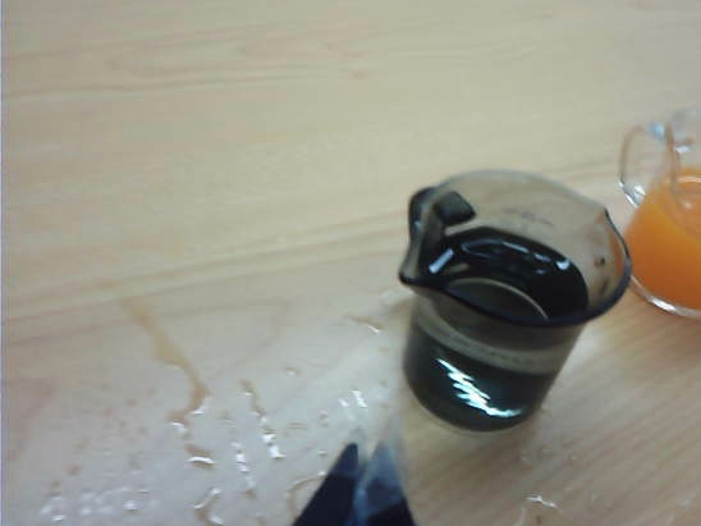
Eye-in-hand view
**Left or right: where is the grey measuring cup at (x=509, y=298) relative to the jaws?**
Pretty sure it's right.

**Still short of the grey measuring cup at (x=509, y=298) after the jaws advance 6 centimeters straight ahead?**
Yes.

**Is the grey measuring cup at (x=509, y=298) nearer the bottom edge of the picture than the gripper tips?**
No.

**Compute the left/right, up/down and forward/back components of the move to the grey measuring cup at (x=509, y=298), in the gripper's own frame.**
Move the gripper 3.8 centimeters to the right, 3.1 centimeters down and 9.3 centimeters forward.

